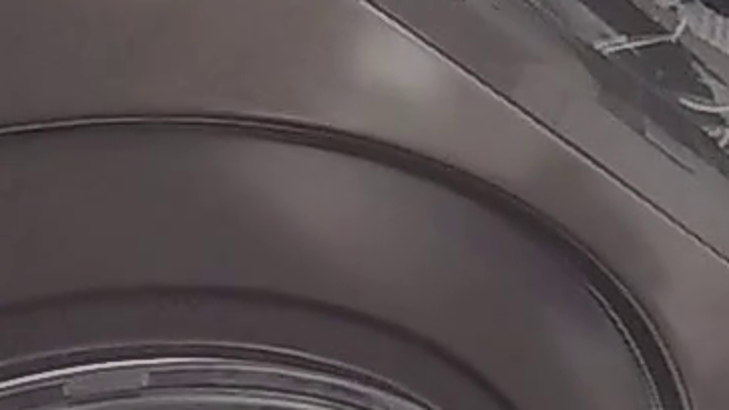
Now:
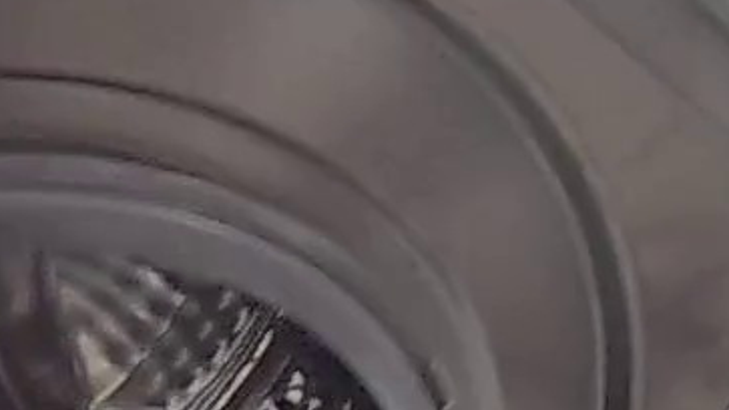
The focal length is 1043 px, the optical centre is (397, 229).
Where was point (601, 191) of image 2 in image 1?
[676, 361]
